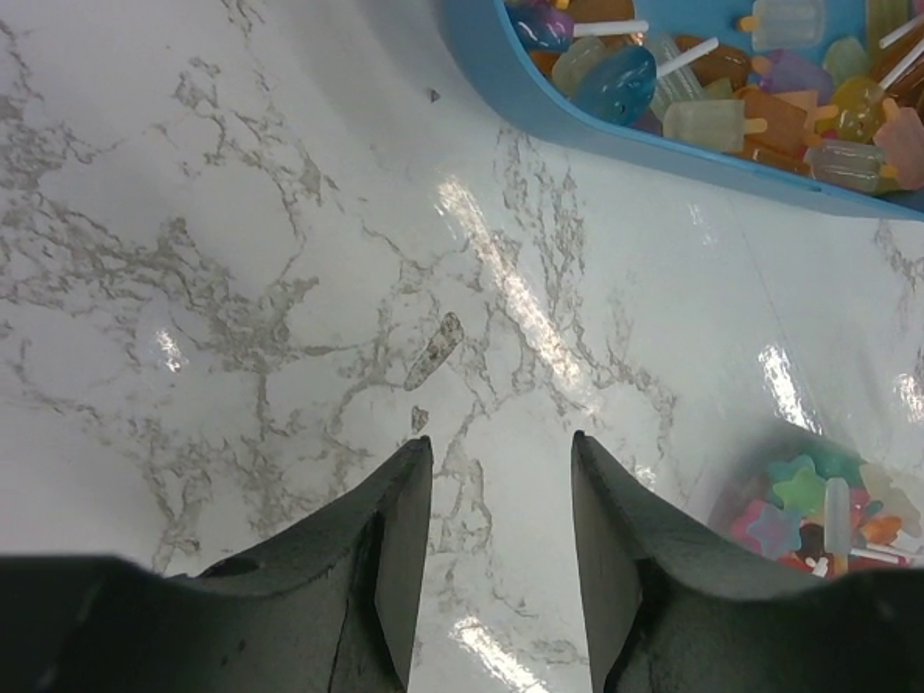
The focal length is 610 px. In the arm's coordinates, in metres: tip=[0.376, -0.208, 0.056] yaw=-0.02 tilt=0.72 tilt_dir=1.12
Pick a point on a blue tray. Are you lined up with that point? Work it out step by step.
Blue tray: pixel (489, 53)
Where the gripper would land if it went straight down: (451, 403)
Error right in the picture ≈ 0.002 m
Error up in the picture ≈ 0.092 m
Picture right, in the arm's axes = (cos(yaw), sin(yaw)) = (cos(-0.02), sin(-0.02)) = (1.000, -0.020)
Picture up, in the arm's axes = (-sin(yaw), cos(yaw)) = (0.020, 1.000)
Move = error right * picture right + error up * picture up = 0.002 * (1.000, -0.020) + 0.092 * (0.020, 1.000) = (0.004, 0.092) m
New position = tip + move = (0.376, -0.208) + (0.004, 0.092) = (0.380, -0.116) m
Length of the move = sqrt(0.004^2 + 0.092^2) = 0.092 m
Lined up (within 0.02 m)? 0.092 >= 0.02, so no
